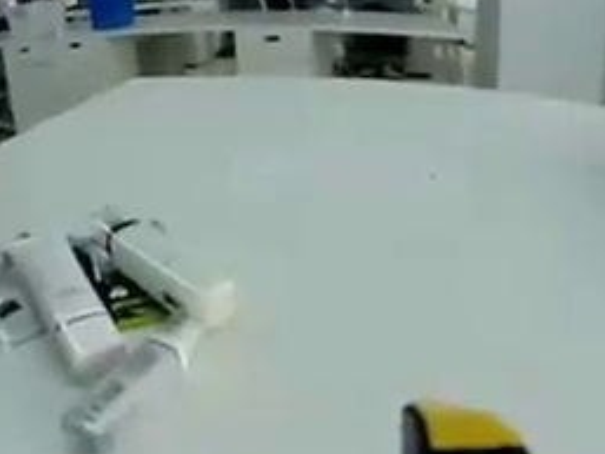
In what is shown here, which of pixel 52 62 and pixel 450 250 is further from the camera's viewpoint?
pixel 52 62

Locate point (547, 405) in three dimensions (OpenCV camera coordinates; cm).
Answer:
(17.3, 11.7, 28.9)

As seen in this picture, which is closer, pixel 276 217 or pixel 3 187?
pixel 276 217

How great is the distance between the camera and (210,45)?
4865mm

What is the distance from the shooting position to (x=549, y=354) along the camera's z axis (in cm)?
33.2

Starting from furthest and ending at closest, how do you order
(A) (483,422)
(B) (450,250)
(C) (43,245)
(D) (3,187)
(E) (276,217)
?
(D) (3,187) → (E) (276,217) → (B) (450,250) → (C) (43,245) → (A) (483,422)

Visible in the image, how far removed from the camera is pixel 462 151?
2.313ft

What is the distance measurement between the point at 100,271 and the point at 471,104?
0.823 meters

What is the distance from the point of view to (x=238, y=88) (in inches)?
41.82

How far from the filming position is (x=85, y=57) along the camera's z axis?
99.95 inches

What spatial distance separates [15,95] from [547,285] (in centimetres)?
316.8

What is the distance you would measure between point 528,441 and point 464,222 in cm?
28.2

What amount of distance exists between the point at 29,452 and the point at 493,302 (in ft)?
1.167

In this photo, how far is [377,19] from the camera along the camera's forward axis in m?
2.727

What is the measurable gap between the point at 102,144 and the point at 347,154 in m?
0.379

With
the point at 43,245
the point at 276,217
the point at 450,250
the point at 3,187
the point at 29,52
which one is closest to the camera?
the point at 43,245

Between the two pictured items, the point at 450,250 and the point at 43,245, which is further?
the point at 450,250

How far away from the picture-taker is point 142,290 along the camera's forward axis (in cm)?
38.2

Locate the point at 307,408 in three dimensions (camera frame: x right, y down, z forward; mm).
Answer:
(8, 111, 291)

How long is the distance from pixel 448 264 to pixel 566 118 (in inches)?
26.60

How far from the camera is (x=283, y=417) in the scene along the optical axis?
284 mm

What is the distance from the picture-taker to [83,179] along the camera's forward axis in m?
0.595

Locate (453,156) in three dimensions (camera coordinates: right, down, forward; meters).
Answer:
(0.221, -0.096, 0.685)
